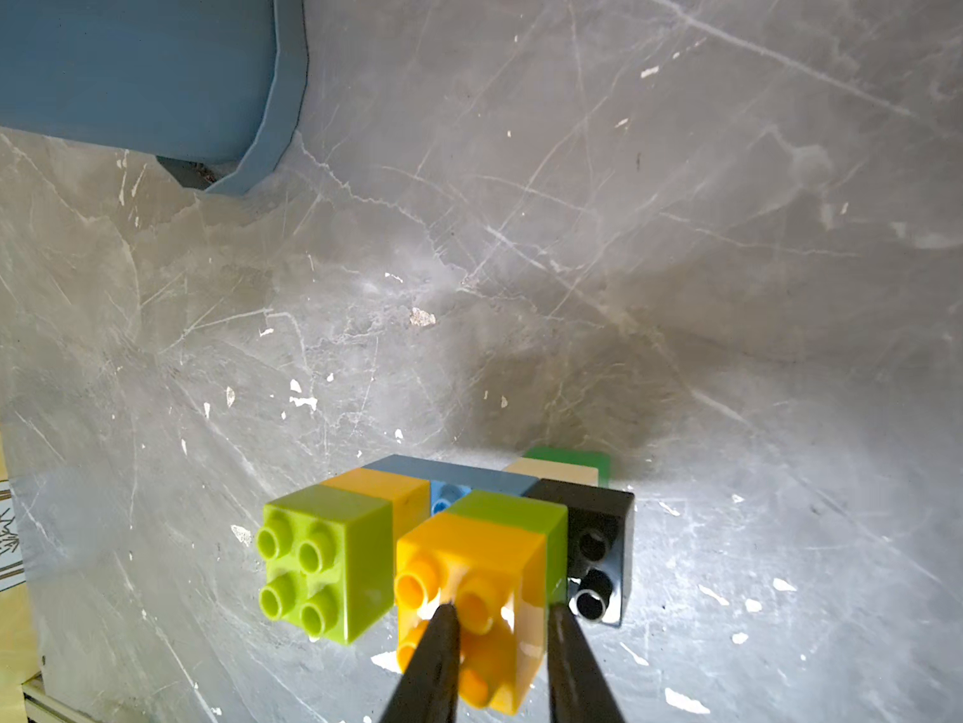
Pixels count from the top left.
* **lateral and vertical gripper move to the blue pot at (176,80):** 144 mm to the left / 115 mm up.
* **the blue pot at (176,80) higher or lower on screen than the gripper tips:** Higher.
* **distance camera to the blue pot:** 187 mm.
